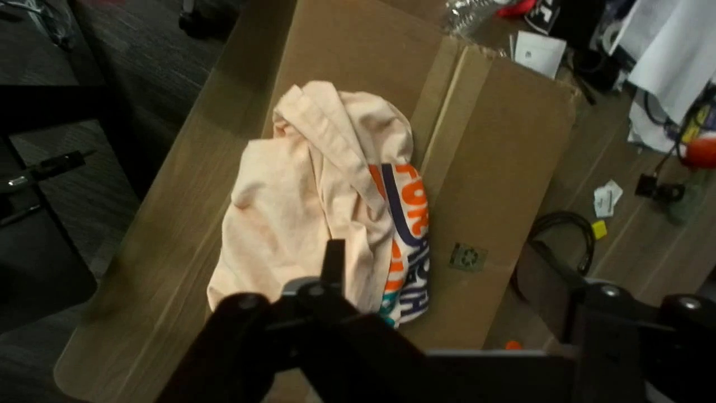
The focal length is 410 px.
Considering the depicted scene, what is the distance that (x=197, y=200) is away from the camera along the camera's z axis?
0.668 m

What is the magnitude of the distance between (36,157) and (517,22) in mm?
1339

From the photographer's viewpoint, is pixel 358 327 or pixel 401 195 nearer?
pixel 358 327

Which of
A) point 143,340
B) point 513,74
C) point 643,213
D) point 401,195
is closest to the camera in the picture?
point 401,195

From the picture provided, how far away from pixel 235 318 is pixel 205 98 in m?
0.600

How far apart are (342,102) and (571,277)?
0.290 meters

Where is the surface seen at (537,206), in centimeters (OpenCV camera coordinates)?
(22.8, 0.4, 52.5)

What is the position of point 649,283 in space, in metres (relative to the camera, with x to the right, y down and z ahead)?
(0.690, 0.191, 0.979)

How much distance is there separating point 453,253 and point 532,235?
42.2 centimetres

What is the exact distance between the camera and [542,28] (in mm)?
723

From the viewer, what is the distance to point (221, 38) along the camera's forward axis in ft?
4.140

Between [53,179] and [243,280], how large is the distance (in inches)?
45.69

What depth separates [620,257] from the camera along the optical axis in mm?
933

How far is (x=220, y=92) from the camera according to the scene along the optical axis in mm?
636

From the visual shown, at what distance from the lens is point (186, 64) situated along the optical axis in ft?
4.118

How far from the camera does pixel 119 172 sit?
50.42 inches

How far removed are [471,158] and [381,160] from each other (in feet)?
0.404

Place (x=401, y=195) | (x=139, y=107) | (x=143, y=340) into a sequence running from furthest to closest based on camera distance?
1. (x=139, y=107)
2. (x=143, y=340)
3. (x=401, y=195)

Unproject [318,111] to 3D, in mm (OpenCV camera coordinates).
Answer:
(-37, -83, 367)

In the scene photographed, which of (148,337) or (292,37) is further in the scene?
(148,337)

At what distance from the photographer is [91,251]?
1317 mm

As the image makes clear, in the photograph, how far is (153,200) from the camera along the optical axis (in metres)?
0.651

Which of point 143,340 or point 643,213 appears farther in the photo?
point 643,213
